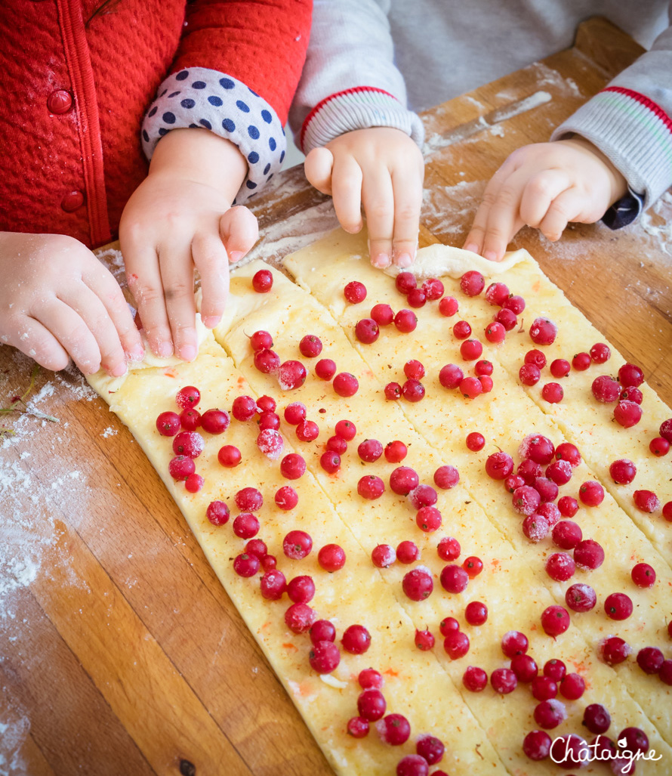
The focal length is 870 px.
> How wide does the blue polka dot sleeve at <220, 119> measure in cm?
~6.7 cm
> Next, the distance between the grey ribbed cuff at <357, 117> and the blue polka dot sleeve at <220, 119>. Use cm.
~7.3 cm
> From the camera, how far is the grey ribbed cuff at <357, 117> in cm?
~44.1 cm
